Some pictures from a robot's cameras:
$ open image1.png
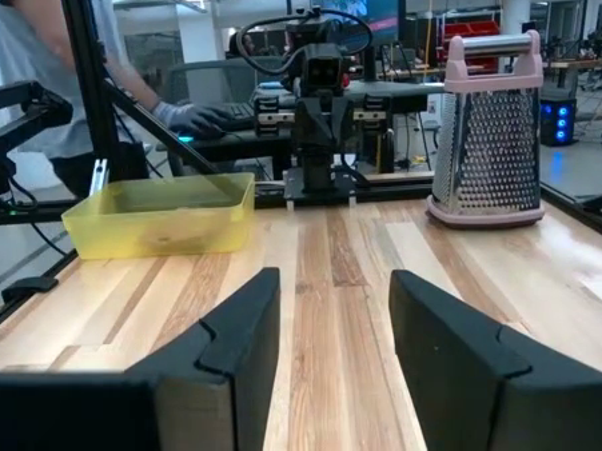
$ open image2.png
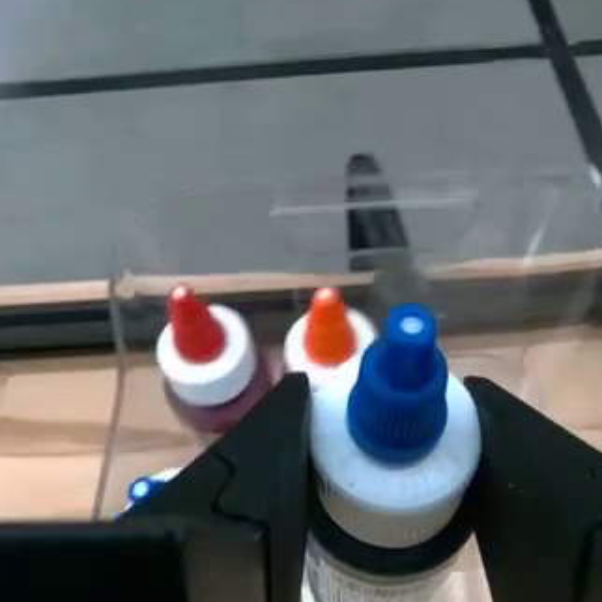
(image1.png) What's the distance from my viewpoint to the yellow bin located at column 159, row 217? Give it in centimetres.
58.6 centimetres
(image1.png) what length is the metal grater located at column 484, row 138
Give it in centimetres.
25.2 centimetres
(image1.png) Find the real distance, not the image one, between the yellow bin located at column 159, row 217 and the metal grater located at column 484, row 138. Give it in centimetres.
45.1 centimetres
